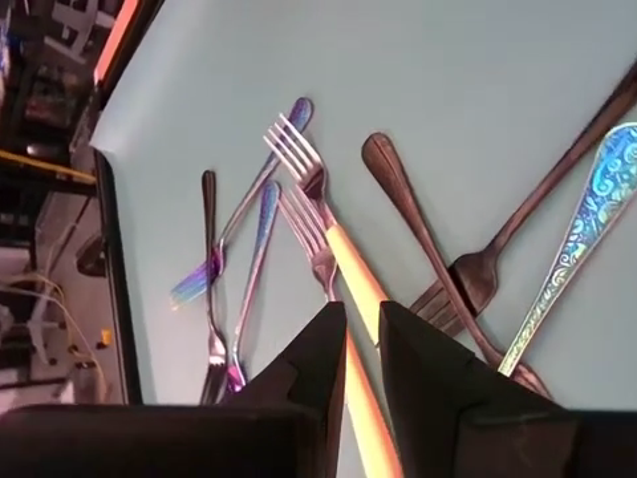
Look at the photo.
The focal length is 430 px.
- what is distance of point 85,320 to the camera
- 315.1 centimetres
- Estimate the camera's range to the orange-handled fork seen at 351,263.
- 24.1 centimetres
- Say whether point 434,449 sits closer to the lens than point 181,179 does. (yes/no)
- Yes
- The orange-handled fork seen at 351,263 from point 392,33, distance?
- 13.4 centimetres
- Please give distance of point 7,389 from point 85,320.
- 64.6 centimetres
